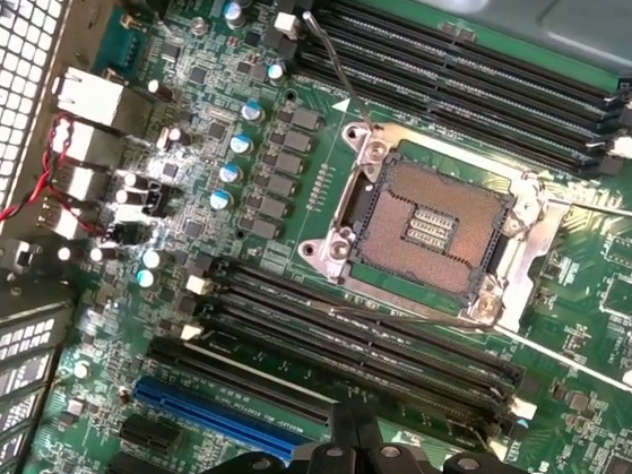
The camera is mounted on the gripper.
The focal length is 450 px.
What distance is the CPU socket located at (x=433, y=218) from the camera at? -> 199 millimetres
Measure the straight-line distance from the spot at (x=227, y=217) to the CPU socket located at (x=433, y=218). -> 94 millimetres
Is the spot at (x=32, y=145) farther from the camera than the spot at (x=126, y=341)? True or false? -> false
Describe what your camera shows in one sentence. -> A green computer motherboard is seen from above inside a metal case, with an open, empty CPU socket, black memory slots on either side of it, a blue expansion slot and a red and black wire at the left.
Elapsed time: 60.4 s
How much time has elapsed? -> The elapsed time is 60.4 s.
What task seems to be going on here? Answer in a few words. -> Assembling or servicing a computer
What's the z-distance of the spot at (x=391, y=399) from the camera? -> 197 millimetres
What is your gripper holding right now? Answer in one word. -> Nothing
